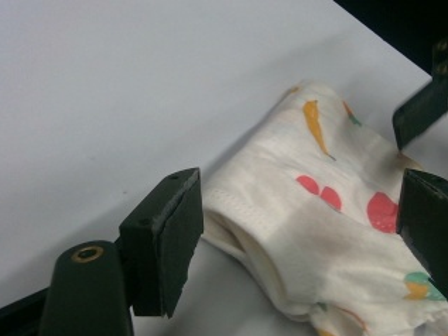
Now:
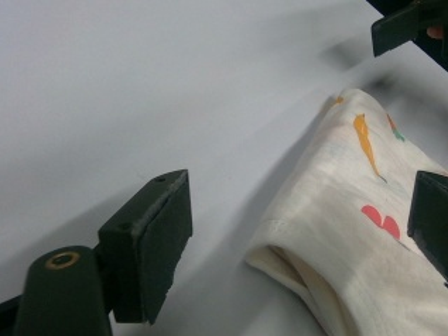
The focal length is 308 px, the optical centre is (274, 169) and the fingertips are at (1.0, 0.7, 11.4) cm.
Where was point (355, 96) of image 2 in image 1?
[309, 85]
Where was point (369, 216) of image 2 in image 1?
[303, 184]
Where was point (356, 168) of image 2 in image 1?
[300, 146]
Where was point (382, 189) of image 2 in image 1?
[326, 165]
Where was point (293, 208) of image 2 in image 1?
[228, 177]
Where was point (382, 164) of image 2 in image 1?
[332, 144]
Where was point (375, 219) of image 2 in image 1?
[310, 187]
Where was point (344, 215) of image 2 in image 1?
[275, 182]
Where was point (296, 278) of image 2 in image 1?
[234, 244]
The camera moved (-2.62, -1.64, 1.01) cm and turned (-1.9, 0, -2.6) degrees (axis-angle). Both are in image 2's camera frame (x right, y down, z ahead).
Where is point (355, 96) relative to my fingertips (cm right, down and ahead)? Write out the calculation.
In image 1: (309, 85)
Lens distortion: small
Corrected for the turn = (309, 85) rotated by (1.9, 0, 2.6) degrees = (313, 76)
Disparity in x = 313 - 355 = -42 px
Pixels from centre = 313 - 274 = 39 px
Depth = (focal length · move right - pixels from centre · move ahead) / disparity = (308 · (-2.62) - 39 · 1.01) / (-42) = (-806.96 - 39.39) / (-42) = -846.35 / (-42) = 20.2 cm
Right of the camera = (x - centre x) · depth / focal length = (355 - 274) · 20.2 / 308 = 5.3 cm
Down from the camera = (y - centre y) · depth / focal length = (96 - 169) · 20.2 / 308 = -4.8 cm
From the fingertips = (right, down, depth) - fingertips = (5.3, -4.8, 20.2) - (1.0, 0.7, 11.4) = (4.3, -5.5, 8.8) cm
Between the fingers? no
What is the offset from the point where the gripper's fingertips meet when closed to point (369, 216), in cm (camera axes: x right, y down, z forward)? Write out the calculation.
In image 1: (303, 184)
Lens distortion: small
Corrected for the turn = (303, 184) rotated by (1.9, 0, 2.6) degrees = (302, 175)
Disparity in x = 302 - 369 = -67 px
Pixels from centre = 302 - 274 = 28 px
Depth = (focal length · move right - pixels from centre · move ahead) / disparity = (308 · (-2.62) - 28 · 1.01) / (-67) = (-806.96 - 28.28) / (-67) = -835.24 / (-67) = 12.5 cm
Right of the camera = (x - centre x) · depth / focal length = (369 - 274) · 12.5 / 308 = 3.9 cm
Down from the camera = (y - centre y) · depth / focal length = (216 - 169) · 12.5 / 308 = 1.9 cm
From the fingertips = (right, down, depth) - fingertips = (3.9, 1.9, 12.5) - (1.0, 0.7, 11.4) = (2.9, 1.2, 1.1) cm
Between the fingers? maybe
